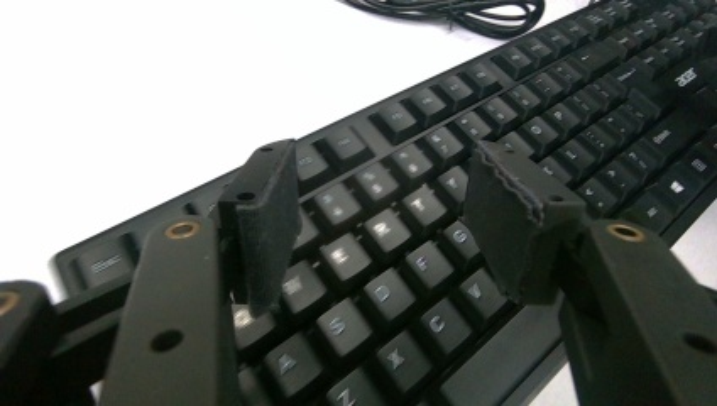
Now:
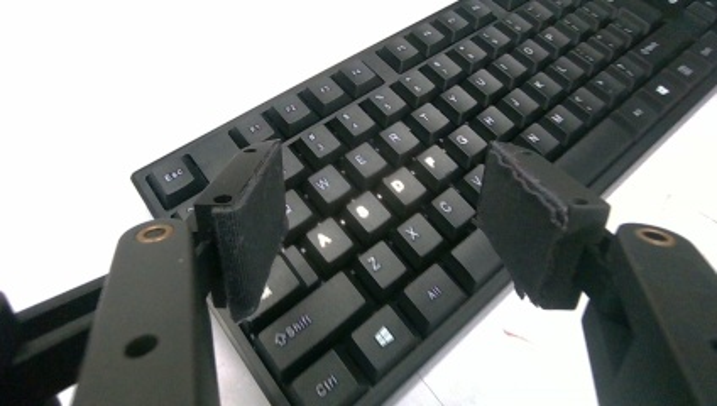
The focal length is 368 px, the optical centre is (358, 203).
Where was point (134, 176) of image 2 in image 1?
[58, 259]
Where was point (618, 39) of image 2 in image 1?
[629, 124]
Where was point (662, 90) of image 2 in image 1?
[676, 187]
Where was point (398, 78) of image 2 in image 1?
[391, 151]
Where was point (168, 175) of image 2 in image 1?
[98, 263]
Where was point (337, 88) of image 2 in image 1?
[319, 161]
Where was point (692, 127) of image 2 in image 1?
[702, 225]
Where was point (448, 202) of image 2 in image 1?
[440, 317]
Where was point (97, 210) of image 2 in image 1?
hidden
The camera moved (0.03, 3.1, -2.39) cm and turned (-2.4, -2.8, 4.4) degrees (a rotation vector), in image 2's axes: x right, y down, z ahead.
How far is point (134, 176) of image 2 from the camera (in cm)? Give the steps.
In image 1: (58, 259)
Lens distortion: small
Corrected for the turn = (58, 259) rotated by (2.4, 2.8, -4.4) degrees = (93, 263)
Parallax in y = 263 − 176 = 87 px
Pixels from centre = 263 − 203 = 60 px
Depth = (focal length × move down − pixels from centre × move ahead) / parallax = (368 × 3.1 − 60 × (-2.39)) / 87 = (1140.8 − (-143.4)) / 87 = 1284.2 / 87 = 14.8 cm
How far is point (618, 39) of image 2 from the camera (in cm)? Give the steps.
In image 1: (629, 124)
Lens distortion: small
Corrected for the turn = (629, 124) rotated by (2.4, 2.8, -4.4) degrees = (653, 82)
Parallax in y = 82 − 39 = 43 px
Pixels from centre = 82 − 203 = -121 px
Depth = (focal length × move down − pixels from centre × move ahead) / parallax = (368 × 3.1 − (-121) × (-2.39)) / 43 = (1140.8 − 289.19) / 43 = 851.61 / 43 = 19.8 cm
